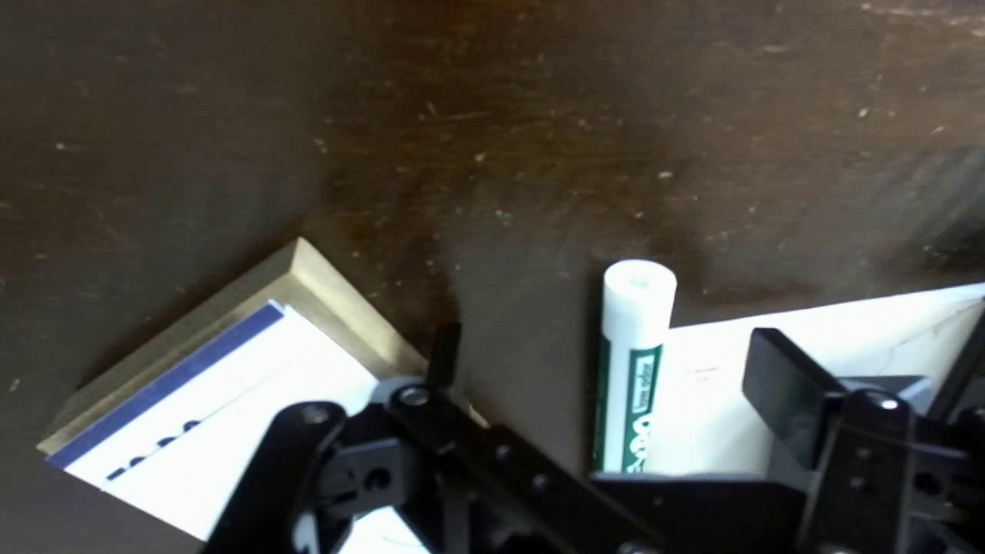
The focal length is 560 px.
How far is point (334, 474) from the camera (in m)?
0.105
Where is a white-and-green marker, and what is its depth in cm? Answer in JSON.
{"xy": [638, 338], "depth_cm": 15.8}
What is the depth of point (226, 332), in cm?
12.9
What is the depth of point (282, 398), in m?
0.136
